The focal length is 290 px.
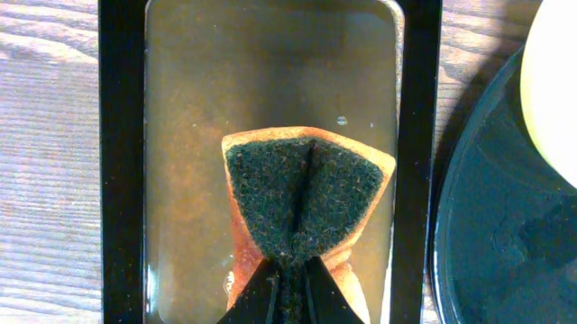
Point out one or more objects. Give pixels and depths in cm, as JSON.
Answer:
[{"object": "folded orange-and-green sponge", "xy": [302, 193], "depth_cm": 8.8}, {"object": "smaller rectangular black tray", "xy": [122, 162], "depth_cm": 17.5}]

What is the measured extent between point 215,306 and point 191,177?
9.3 cm

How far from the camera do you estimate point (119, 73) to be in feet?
0.56

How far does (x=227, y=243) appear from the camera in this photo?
0.20 meters

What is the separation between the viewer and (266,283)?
0.07 metres

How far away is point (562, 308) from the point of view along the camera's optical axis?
21.4cm

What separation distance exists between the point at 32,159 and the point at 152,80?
0.335 feet

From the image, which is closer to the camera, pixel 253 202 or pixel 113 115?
pixel 253 202

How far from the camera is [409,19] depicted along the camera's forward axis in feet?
0.63

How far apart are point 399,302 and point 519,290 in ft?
0.31

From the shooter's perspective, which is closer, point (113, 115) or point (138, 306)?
point (113, 115)

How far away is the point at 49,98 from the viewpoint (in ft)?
0.65

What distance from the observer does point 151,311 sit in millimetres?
204

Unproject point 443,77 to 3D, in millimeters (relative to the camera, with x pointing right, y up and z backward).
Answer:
(107, 60, -204)

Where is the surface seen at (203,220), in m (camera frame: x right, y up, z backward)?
(-0.061, -0.040, -0.202)

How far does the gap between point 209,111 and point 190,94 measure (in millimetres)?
16

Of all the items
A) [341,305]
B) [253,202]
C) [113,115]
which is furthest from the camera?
[113,115]

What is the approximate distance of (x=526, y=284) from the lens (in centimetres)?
21.2
